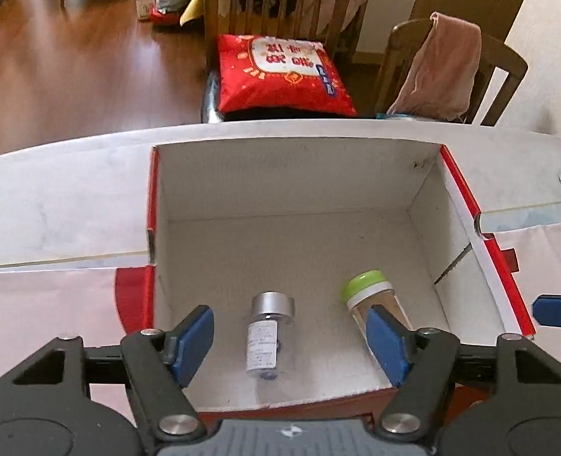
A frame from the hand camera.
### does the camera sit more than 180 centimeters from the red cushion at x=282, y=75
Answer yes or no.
No.

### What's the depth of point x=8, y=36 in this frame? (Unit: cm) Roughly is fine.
200 centimeters.

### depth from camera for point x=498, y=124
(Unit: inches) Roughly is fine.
42 inches.

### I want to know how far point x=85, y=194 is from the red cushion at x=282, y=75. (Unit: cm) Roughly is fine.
66 centimeters.

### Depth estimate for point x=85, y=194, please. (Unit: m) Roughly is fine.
0.39 meters.

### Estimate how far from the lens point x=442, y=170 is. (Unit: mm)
345 millimeters.

